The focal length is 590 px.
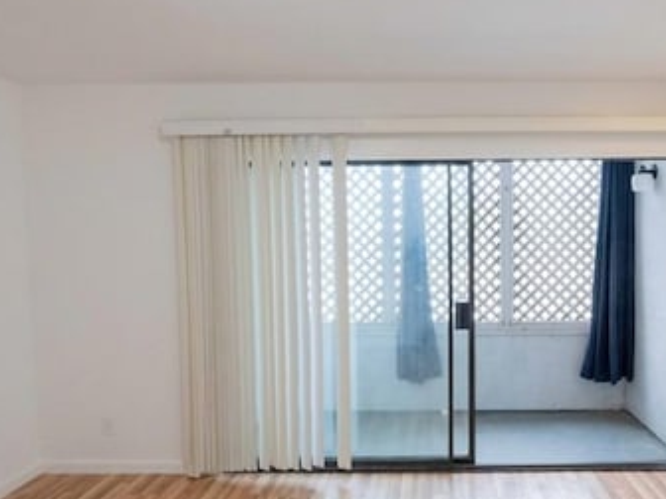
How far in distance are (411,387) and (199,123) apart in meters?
2.08

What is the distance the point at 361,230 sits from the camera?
376 centimetres

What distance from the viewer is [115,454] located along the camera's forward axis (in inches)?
155

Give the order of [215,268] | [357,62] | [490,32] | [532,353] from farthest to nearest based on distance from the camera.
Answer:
[532,353], [215,268], [357,62], [490,32]

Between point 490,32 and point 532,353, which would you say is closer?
point 490,32

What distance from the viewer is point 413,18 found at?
8.23 feet

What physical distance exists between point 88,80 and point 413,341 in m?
2.50

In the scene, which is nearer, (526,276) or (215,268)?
(215,268)

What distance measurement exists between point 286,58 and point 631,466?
3.16m

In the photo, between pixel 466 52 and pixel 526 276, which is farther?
pixel 526 276

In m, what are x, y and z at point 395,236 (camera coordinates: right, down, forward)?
(0.41, -0.08, 3.74)

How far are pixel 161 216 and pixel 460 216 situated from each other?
6.05 feet

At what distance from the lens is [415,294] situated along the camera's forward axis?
3.73 metres

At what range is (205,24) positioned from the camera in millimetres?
2740

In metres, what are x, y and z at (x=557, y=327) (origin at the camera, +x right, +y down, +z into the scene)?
(1.93, 0.67, 4.79)

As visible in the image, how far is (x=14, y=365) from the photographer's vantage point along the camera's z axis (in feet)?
12.6

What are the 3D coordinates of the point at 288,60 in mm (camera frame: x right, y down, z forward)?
(-212, -995, 3226)

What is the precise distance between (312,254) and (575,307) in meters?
2.53

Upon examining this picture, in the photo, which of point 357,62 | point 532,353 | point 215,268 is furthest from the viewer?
point 532,353

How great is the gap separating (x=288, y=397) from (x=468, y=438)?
1177mm

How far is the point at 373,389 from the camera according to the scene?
378cm

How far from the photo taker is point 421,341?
374 centimetres

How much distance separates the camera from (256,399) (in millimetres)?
3751
